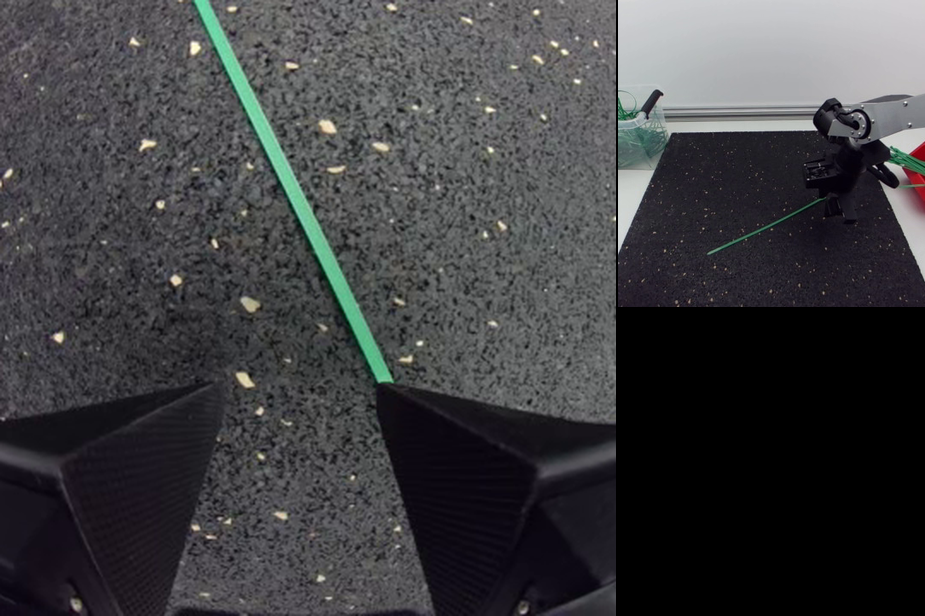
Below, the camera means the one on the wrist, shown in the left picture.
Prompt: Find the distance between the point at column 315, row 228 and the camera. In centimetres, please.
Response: About 13 centimetres

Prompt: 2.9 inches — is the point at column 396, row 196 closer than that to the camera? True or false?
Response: False

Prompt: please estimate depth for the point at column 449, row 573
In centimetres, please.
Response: About 7 centimetres

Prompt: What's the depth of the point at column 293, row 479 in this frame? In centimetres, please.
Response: About 14 centimetres

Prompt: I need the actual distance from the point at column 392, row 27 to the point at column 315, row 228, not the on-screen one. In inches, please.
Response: About 3 inches

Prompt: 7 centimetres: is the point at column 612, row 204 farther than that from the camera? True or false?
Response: True

